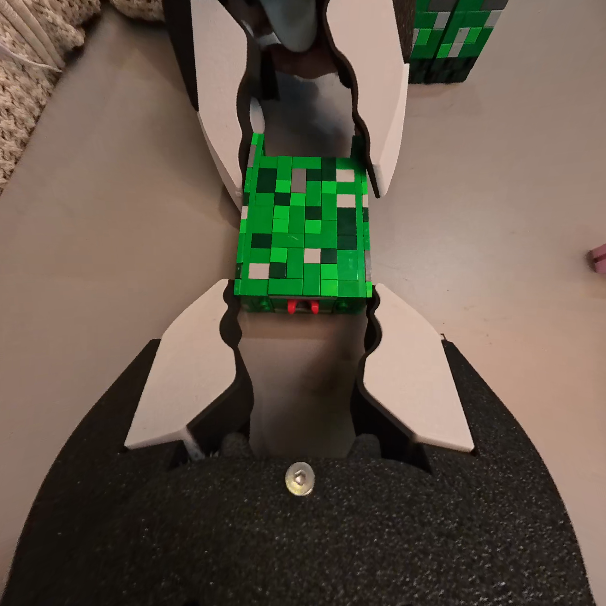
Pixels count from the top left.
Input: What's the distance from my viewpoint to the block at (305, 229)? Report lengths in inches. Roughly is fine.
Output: 5 in.
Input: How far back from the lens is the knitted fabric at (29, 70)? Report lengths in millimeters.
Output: 171 mm.
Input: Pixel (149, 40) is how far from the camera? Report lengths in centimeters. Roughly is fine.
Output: 21 cm.
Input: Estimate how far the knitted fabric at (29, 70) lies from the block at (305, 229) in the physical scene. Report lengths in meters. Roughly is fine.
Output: 0.23 m.
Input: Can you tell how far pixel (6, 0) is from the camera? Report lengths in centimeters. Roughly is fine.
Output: 15 cm.
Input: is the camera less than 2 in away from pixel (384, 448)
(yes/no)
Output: No.
